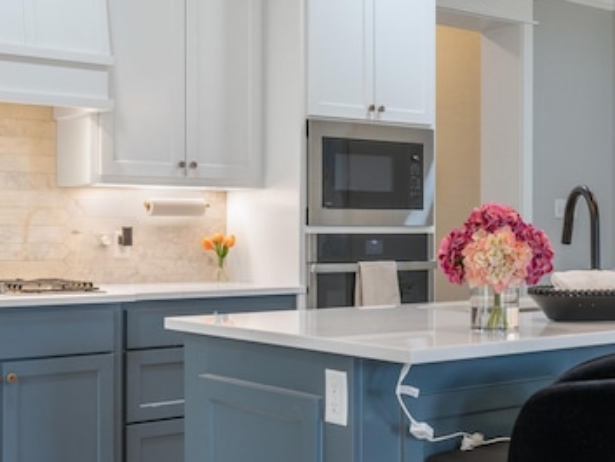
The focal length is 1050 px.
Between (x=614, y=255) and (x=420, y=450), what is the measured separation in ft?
14.7

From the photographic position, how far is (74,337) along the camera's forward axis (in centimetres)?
391

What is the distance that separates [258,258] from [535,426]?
2.84 metres

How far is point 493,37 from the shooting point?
20.0 feet

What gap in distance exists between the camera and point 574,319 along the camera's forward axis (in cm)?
280

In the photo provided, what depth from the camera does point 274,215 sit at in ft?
15.3

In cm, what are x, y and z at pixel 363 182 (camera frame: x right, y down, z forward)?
(25, -22, 471)

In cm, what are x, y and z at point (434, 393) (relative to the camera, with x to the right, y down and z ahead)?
(29, 37, 236)

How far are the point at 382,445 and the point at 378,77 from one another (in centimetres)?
275

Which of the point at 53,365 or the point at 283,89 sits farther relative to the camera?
the point at 283,89

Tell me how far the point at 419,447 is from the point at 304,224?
7.52 ft

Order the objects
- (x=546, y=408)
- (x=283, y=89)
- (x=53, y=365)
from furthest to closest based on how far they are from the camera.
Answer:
(x=283, y=89) → (x=53, y=365) → (x=546, y=408)

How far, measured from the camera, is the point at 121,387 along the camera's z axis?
4.04m

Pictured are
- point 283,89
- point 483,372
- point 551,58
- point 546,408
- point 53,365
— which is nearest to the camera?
point 546,408

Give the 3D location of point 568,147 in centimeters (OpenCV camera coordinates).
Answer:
(159, -51, 625)

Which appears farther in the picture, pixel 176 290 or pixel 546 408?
pixel 176 290

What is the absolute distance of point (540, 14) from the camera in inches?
240

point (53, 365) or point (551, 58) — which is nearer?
point (53, 365)

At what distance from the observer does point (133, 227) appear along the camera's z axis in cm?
472

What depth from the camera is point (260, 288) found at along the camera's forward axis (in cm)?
442

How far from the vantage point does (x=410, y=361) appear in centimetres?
211

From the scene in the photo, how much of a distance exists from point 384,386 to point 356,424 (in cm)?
10

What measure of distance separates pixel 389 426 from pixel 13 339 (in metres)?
1.93
